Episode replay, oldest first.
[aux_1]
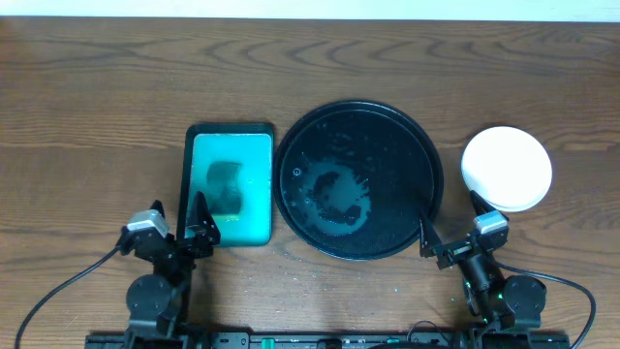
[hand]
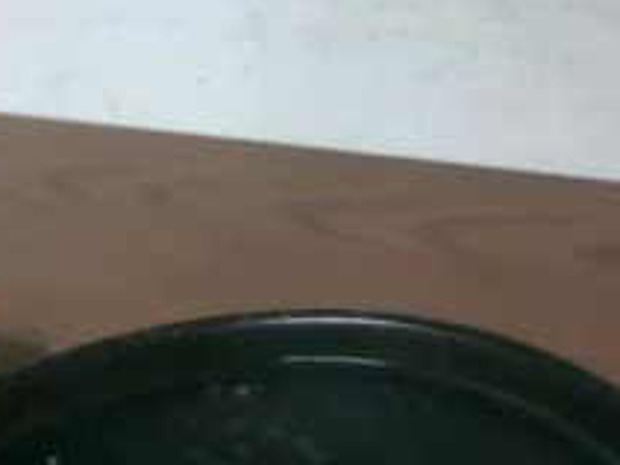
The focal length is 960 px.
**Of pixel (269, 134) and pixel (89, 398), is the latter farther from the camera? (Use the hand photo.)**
no

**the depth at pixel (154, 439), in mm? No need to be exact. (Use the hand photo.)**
Estimated at 407 millimetres.

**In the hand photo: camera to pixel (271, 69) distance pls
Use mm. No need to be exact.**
710 millimetres.

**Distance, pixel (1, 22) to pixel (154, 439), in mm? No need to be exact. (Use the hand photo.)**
The distance is about 514 millimetres.

